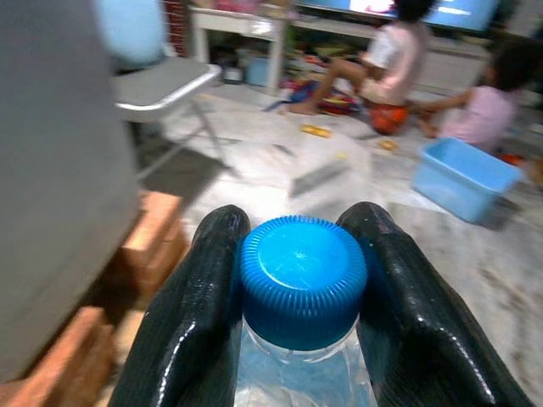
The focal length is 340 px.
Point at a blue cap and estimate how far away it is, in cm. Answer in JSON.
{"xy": [304, 275], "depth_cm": 7.0}
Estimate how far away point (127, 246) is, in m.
0.803
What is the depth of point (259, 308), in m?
0.070
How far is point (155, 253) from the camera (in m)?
0.864
